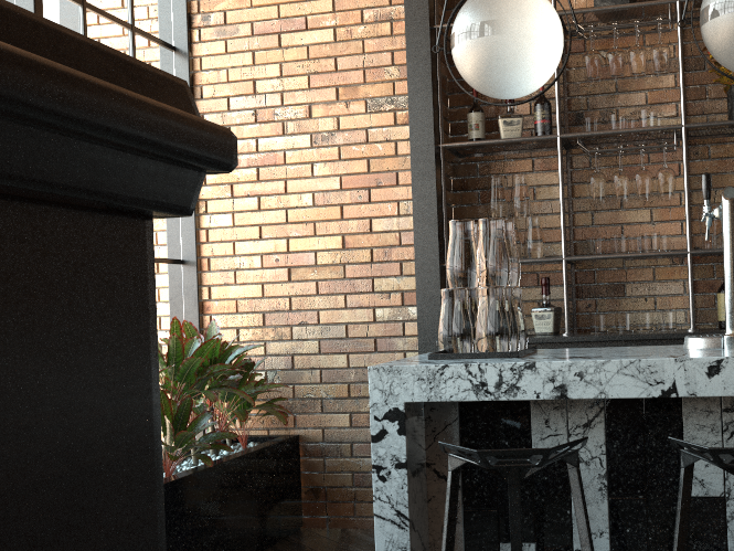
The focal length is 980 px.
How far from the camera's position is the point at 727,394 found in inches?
94.7

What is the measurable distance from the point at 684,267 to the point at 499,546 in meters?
2.35

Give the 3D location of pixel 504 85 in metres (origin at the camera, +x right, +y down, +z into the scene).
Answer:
(0.41, -0.56, 2.87)

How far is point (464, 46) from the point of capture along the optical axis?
2.86 meters

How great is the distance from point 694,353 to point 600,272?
2230mm

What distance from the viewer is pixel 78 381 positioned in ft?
1.19

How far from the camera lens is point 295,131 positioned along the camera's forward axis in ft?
16.0

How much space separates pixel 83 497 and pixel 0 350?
0.23ft

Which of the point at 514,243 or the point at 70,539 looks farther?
the point at 514,243

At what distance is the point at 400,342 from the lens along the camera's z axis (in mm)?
4681

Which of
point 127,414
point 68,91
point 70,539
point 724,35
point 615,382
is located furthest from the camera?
point 724,35

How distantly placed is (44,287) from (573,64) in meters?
4.77

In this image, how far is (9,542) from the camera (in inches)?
12.6

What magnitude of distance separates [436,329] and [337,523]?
3.52 ft

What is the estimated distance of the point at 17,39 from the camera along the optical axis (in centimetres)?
31

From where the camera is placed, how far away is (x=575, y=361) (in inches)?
99.4

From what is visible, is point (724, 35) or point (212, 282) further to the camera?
point (212, 282)

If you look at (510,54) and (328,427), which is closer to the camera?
(510,54)

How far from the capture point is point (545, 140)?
15.4ft

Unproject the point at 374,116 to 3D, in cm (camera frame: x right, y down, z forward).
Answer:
(4, -76, 474)

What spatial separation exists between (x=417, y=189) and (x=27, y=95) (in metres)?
4.39

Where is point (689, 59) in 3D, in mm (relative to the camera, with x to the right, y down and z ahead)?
(1566, -1053, 4685)

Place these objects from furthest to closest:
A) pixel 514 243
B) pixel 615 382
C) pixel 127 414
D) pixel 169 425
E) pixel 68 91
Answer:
1. pixel 169 425
2. pixel 514 243
3. pixel 615 382
4. pixel 127 414
5. pixel 68 91
